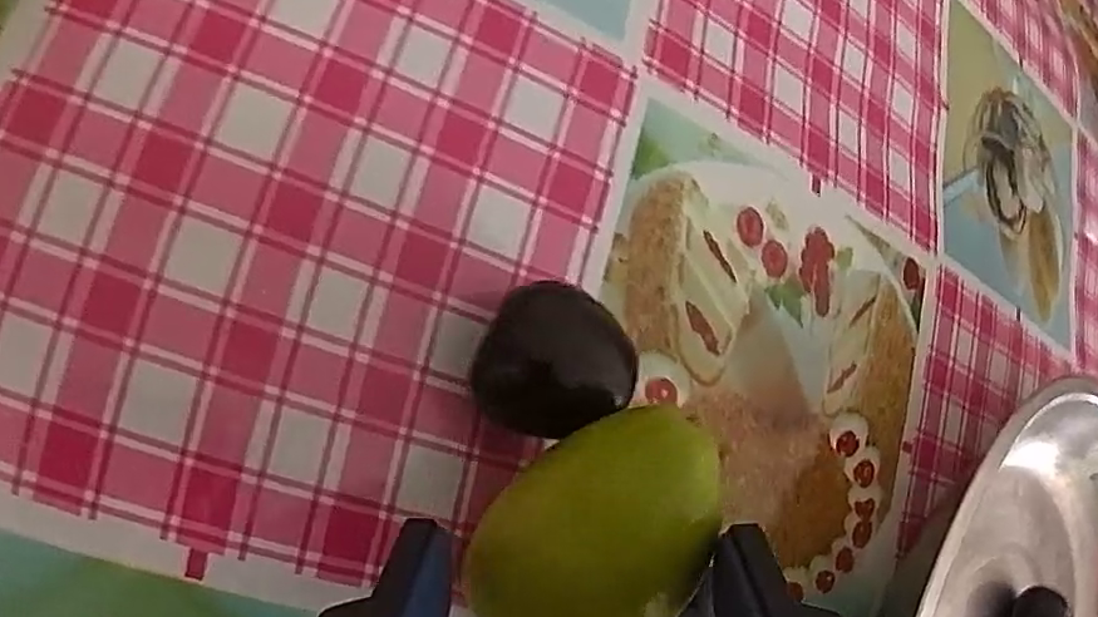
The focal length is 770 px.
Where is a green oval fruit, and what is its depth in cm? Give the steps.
Position in the image: (591, 553)
Edges: (529, 465), (677, 613)
Span in pixels = √((677 − 529)² + (613 − 465)²) = 209 px
Real span ≈ 3.4 cm
Distance = focal length × real span ÷ span in pixels = 770 × 3.4 ÷ 209 = 12.5 cm
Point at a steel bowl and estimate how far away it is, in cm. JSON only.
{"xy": [1058, 503], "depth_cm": 26.7}
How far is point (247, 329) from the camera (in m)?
0.12
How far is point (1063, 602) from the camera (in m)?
0.23
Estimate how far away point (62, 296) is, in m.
0.11
